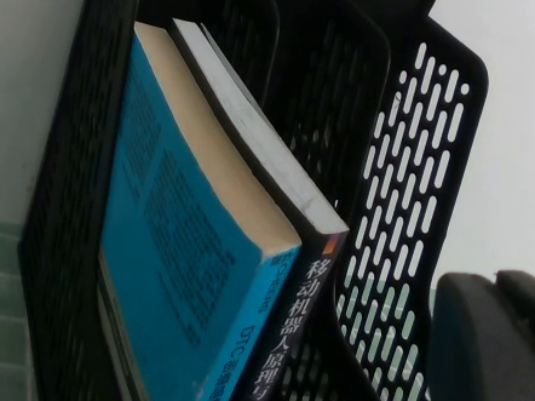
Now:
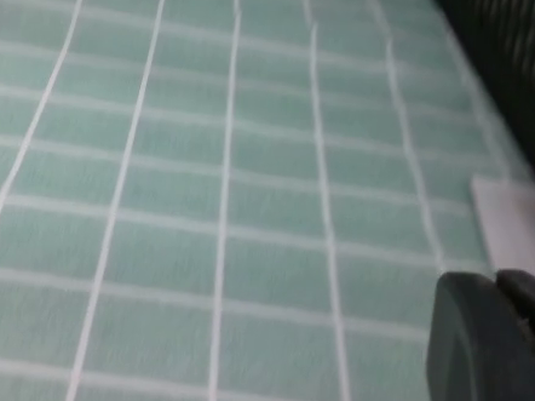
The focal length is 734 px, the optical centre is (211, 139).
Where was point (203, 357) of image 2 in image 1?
out of view
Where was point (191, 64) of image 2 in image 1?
out of view
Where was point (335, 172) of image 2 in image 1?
out of view
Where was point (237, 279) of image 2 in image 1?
out of view
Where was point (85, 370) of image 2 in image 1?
out of view
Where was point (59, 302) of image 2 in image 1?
out of view
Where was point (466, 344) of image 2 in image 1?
on the gripper
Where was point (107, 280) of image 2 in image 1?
out of view
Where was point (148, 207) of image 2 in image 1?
out of view
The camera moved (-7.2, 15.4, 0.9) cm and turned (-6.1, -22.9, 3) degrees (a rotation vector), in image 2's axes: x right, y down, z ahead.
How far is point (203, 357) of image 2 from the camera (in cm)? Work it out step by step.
In image 1: out of view, so can't triangulate
Estimated depth ≈ 27.3 cm
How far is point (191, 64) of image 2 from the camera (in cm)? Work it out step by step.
In image 1: out of view, so can't triangulate
Estimated depth ≈ 42.4 cm
